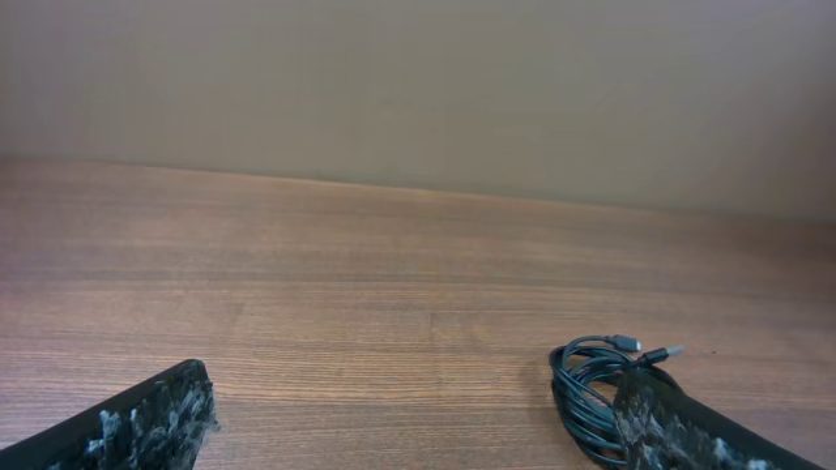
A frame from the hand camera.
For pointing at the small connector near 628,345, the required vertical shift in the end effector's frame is down.
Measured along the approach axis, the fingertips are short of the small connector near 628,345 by 22.4 cm.
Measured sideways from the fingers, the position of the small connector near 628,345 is 18.7 cm right.
